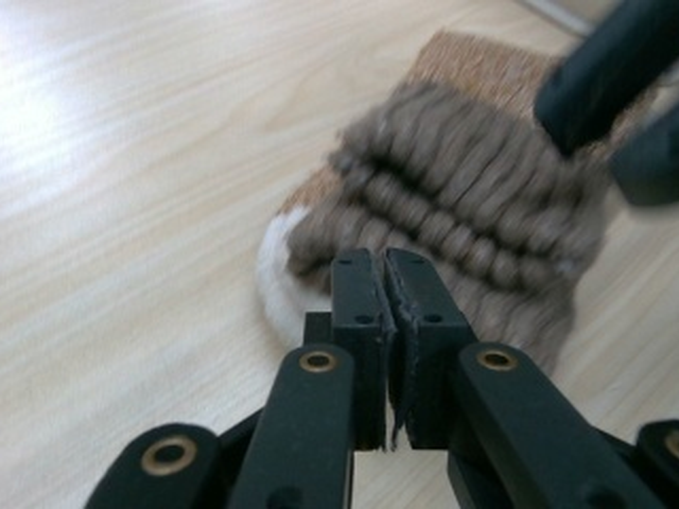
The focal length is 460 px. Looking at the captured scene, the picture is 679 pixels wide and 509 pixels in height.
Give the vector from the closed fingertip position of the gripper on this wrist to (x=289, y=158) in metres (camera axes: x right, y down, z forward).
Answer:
(-0.034, -0.051, 0.101)

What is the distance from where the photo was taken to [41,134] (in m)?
0.207

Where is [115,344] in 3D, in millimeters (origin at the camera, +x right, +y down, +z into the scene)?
(-76, 31, 155)

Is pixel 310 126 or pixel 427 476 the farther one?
pixel 310 126

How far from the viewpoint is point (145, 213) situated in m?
0.188

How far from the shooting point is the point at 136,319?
162 millimetres

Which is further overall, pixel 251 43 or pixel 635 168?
pixel 251 43

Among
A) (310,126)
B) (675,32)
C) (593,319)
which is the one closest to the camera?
(675,32)

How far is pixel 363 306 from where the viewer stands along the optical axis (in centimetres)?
7.8

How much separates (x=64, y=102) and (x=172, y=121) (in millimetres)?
54

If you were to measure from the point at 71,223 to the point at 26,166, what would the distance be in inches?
1.59

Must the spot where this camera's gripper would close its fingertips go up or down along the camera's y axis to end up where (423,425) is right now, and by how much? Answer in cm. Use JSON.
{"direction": "down", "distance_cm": 2.1}

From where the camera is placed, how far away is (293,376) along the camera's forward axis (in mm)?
66

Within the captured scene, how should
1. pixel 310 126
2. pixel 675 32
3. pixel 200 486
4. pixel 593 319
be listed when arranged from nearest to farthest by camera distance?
pixel 200 486 → pixel 675 32 → pixel 593 319 → pixel 310 126

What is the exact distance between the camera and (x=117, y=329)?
0.158 metres

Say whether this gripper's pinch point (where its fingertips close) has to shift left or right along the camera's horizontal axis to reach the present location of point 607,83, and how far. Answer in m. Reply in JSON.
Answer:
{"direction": "right", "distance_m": 0.051}

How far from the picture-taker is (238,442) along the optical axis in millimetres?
63

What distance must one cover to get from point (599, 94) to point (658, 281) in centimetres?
12.6

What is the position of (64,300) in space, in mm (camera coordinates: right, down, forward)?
(-98, 16, 163)

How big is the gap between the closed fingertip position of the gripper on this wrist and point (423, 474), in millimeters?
70

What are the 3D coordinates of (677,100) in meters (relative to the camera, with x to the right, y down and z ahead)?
(0.065, -0.029, 0.087)

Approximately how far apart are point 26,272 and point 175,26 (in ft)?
0.569

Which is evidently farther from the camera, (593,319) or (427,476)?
(593,319)

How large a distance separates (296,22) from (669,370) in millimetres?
265

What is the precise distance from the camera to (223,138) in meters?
0.217

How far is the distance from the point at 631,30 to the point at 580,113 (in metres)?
0.019

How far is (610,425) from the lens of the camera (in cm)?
15.5
